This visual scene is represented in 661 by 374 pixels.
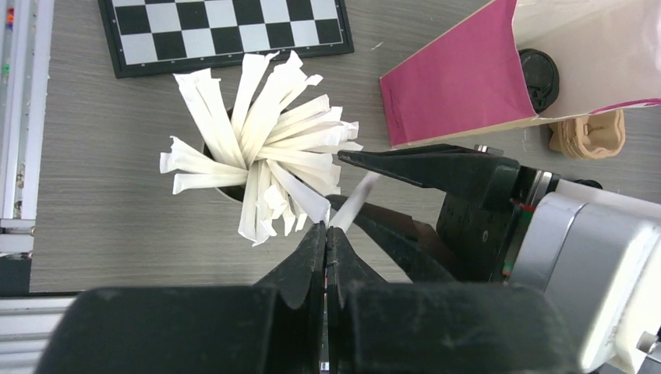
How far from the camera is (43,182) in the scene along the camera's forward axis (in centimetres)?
40.1

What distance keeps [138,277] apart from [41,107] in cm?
23.8

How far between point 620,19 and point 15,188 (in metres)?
0.738

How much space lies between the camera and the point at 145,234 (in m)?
0.432

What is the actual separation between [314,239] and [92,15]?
47.6cm

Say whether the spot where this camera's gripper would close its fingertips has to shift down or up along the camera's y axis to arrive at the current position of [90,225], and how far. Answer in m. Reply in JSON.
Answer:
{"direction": "down", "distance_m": 0.028}

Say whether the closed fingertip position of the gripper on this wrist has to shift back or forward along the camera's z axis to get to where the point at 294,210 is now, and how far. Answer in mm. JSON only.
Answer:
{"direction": "forward", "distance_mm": 124}

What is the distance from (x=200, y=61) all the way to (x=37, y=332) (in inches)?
15.11

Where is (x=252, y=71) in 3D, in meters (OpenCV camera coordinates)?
(-0.058, -0.089, 0.252)

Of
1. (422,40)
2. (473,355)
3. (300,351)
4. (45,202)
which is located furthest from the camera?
(422,40)

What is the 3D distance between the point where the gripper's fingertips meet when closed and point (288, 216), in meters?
0.118

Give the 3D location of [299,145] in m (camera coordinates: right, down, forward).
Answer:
(-0.026, -0.038, 0.291)

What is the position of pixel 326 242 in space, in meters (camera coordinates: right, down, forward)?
(-0.001, 0.019, 0.119)

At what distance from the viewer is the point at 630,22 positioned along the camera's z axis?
1.204ft

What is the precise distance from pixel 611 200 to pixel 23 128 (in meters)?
0.564

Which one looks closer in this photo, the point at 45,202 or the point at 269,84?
the point at 269,84

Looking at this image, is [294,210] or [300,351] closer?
[300,351]

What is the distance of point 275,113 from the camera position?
281 millimetres

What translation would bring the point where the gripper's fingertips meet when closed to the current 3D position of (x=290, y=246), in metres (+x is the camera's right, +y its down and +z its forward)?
(-0.055, 0.064, 0.333)

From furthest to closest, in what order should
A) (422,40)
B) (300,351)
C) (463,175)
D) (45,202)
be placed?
(422,40)
(45,202)
(463,175)
(300,351)

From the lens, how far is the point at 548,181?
0.141 metres

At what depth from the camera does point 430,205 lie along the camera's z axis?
54.5 cm

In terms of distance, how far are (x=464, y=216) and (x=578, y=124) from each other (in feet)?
1.625

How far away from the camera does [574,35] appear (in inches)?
16.55

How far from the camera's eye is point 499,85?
302 mm

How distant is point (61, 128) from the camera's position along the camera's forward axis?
0.407 meters

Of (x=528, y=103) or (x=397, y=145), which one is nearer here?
(x=528, y=103)
